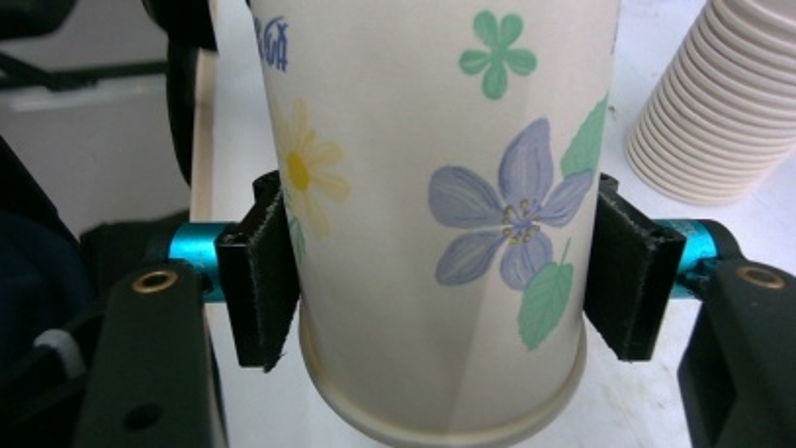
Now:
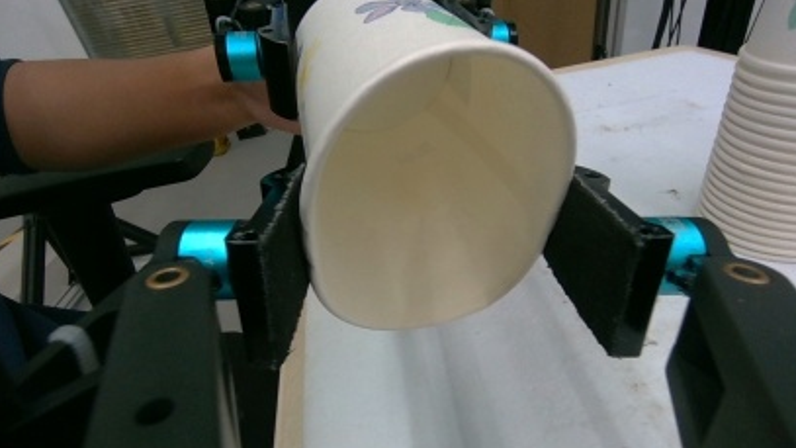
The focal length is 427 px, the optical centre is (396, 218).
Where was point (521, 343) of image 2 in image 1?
hidden
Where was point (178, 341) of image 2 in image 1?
on the gripper
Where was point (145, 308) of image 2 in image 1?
on the gripper
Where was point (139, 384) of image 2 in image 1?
on the gripper
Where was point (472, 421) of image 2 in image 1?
hidden
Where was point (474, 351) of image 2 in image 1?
hidden
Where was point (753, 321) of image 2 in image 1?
on the gripper
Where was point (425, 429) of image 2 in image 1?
hidden
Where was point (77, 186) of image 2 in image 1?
out of view
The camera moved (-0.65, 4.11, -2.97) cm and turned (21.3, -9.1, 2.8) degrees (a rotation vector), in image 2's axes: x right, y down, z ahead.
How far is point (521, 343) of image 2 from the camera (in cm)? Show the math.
In image 1: hidden, so can't triangulate
Depth ≈ 20.7 cm
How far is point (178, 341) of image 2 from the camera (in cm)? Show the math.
In image 1: it moves with the camera, so can't triangulate
Depth ≈ 5.6 cm
